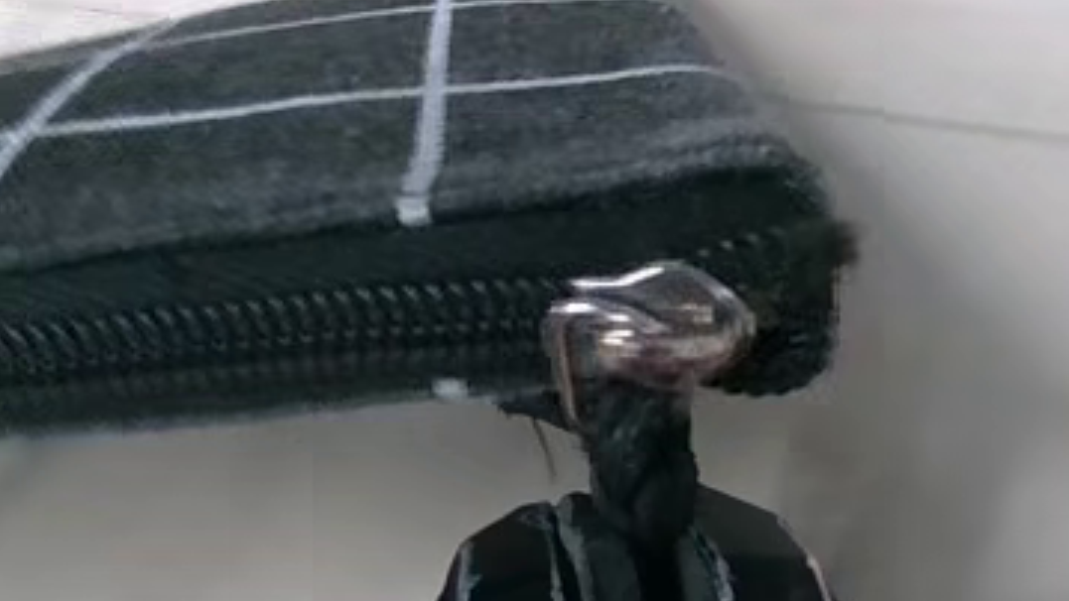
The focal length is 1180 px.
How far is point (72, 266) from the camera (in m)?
0.09
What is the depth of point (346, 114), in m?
0.12
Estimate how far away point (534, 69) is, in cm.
12.1
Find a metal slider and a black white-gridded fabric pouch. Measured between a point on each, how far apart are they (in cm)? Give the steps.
Metal slider: at (665, 328), depth ≈ 7.8 cm
Black white-gridded fabric pouch: at (334, 194), depth ≈ 9.2 cm
Gap in the image plane ≈ 2.6 cm
Depth gap = 9.2 - 7.8 = 1.4 cm
Straight-line distance = sqrt(gap in the image plane^2 + depth gap^2) = sqrt(2.6^2 + 1.4^2) = 3.0 cm
